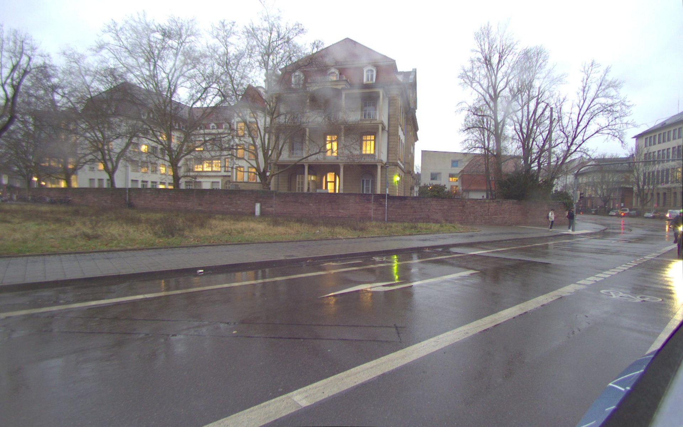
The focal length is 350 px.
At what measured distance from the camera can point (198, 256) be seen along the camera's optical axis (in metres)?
9.34

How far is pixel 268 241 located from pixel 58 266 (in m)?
6.20

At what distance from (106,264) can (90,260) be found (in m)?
0.61

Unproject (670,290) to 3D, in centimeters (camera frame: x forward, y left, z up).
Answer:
(694, -655, -154)

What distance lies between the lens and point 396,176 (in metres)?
42.7

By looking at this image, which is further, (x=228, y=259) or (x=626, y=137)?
(x=626, y=137)

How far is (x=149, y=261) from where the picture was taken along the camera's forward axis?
851 cm

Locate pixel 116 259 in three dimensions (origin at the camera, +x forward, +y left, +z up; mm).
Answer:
(8438, 5260, -1155)

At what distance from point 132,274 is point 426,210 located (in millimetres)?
26146

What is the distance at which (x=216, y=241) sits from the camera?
11705mm

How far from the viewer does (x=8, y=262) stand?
7.72 meters

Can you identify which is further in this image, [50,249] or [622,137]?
[622,137]

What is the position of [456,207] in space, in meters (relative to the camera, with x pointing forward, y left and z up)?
(30.78, -10.46, 0.15)

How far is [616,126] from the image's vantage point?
1244 inches

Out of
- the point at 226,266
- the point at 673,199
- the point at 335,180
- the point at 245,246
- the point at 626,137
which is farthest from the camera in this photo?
the point at 673,199

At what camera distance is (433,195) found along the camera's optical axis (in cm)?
3049

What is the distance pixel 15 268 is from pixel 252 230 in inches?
308

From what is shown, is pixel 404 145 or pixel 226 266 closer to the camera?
pixel 226 266

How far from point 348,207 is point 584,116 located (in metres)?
25.0

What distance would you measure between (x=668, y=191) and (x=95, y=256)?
103409mm

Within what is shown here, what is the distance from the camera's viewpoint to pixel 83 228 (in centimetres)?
1099

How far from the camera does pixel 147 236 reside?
11583 mm

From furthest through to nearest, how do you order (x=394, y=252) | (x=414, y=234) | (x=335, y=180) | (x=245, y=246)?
(x=335, y=180)
(x=414, y=234)
(x=394, y=252)
(x=245, y=246)
